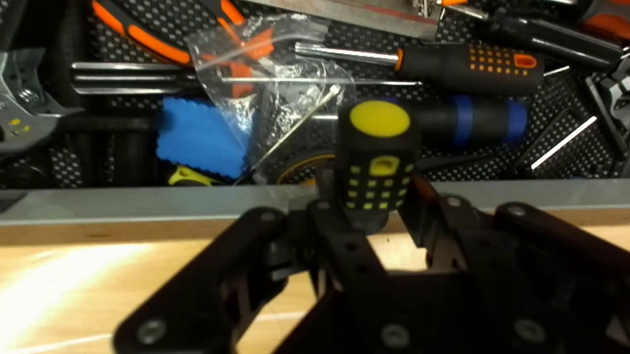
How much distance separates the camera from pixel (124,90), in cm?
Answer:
26.9 cm
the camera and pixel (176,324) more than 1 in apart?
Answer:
yes
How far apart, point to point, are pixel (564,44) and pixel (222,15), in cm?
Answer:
27.2 cm
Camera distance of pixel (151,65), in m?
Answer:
0.271 m
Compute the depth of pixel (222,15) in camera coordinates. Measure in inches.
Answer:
10.5 in
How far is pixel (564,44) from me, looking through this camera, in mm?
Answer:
294 mm
